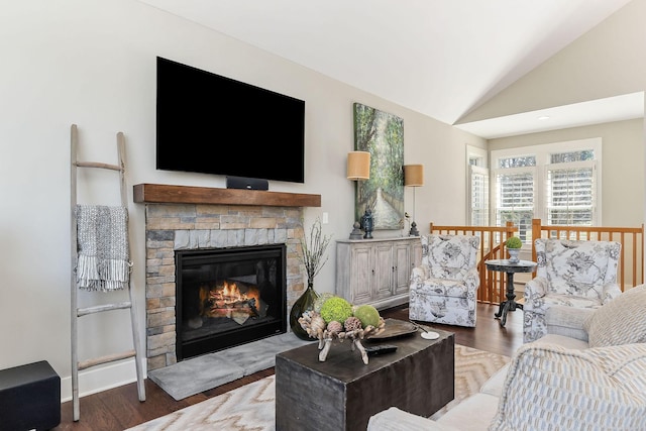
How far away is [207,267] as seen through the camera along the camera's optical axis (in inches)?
129

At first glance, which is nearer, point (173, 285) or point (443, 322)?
point (173, 285)

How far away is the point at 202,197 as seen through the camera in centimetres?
304

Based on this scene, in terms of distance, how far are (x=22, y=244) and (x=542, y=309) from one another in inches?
155

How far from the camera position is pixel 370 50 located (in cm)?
413

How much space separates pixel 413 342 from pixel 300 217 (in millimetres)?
2007

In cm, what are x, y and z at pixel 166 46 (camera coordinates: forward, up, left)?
(302, 131, 122)

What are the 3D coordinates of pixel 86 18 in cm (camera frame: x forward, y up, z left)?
(263, 133, 160)

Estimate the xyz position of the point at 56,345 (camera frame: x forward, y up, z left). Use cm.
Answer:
(253, -85, 173)

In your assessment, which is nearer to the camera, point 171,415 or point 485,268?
point 171,415

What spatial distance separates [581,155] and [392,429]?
22.8ft

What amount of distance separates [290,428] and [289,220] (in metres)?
2.20

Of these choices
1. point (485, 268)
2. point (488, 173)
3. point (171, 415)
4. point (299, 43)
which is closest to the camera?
point (171, 415)

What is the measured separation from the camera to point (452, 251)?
15.0 feet

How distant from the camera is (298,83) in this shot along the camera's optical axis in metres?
4.03

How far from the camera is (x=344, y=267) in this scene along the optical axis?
4.32 meters

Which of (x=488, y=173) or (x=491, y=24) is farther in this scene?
(x=488, y=173)

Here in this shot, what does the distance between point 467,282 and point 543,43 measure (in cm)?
329

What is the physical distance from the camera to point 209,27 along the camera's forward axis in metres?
3.27

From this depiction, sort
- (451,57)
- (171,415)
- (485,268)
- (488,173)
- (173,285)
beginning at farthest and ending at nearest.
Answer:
(488,173) > (485,268) > (451,57) > (173,285) > (171,415)

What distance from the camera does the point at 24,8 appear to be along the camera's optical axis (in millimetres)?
2396

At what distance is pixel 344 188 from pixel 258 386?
2500 mm

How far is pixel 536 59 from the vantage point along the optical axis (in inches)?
209
